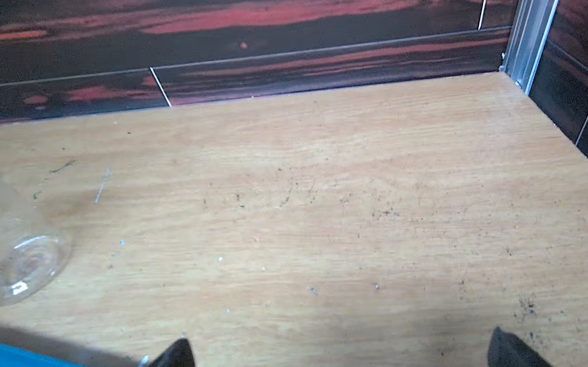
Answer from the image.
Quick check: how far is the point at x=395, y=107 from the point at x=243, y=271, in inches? roughly 10.1 inches
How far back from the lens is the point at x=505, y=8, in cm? Close to 36.7 centimeters.
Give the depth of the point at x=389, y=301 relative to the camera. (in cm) It's roughly 19.8 centimeters from the lens.
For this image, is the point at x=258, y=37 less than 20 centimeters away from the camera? nope
